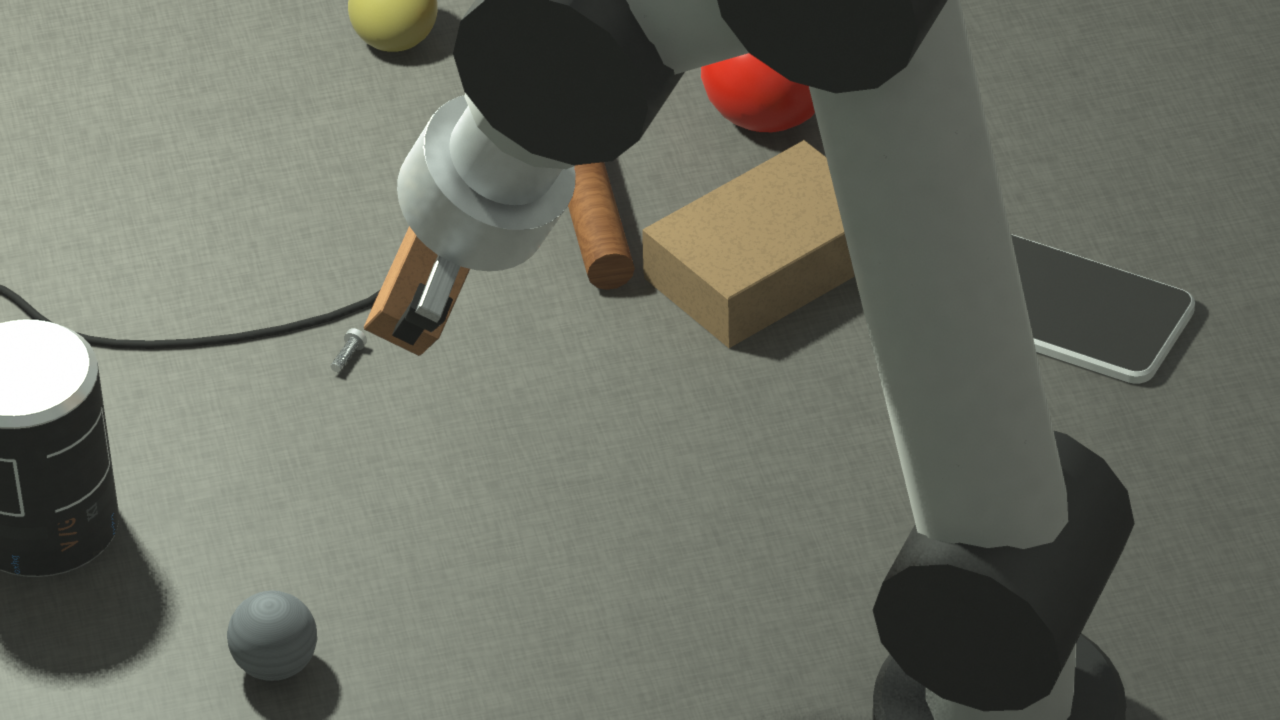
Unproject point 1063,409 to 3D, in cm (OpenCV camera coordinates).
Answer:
(21.3, 2.5, 241.7)

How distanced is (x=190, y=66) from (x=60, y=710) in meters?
0.475

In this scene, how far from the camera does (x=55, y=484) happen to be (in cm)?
230.5

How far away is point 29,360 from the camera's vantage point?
2.301 meters

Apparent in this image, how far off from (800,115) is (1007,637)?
498 millimetres

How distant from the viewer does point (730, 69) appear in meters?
2.536

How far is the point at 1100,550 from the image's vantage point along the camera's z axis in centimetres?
215.4

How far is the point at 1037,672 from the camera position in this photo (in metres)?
2.135

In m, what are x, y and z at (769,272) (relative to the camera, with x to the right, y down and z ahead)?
(0.066, -0.044, 2.444)

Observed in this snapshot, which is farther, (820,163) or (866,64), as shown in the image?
(820,163)

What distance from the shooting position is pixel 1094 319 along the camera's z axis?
2.452 metres

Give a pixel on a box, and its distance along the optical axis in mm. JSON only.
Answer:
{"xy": [752, 246], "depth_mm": 2458}

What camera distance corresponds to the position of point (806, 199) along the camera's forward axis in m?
2.484

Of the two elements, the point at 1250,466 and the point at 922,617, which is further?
the point at 1250,466

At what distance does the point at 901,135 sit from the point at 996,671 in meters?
0.289

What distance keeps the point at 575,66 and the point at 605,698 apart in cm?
40.2

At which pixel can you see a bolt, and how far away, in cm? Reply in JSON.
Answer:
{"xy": [351, 345], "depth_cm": 245.3}

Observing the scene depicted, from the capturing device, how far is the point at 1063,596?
2.126m

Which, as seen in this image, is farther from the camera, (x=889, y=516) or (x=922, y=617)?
(x=889, y=516)
